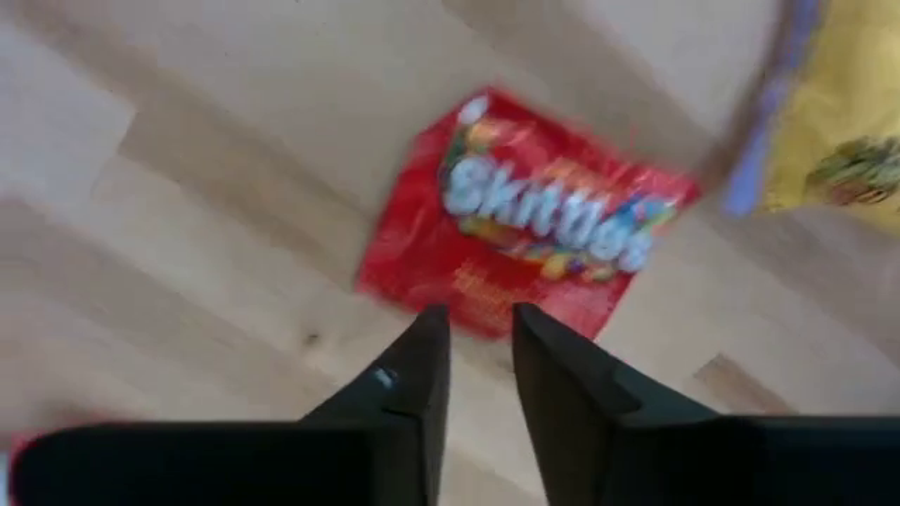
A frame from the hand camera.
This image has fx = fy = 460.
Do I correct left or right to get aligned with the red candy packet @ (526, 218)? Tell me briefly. For the red candy packet @ (526, 218), it's right.
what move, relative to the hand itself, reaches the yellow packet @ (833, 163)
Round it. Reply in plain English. 9 cm to the right, 4 cm up and 2 cm forward to reach the yellow packet @ (833, 163).
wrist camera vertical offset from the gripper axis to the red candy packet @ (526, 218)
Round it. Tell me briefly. A correction of 2 cm up.
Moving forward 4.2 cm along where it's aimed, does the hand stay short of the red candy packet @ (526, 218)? no
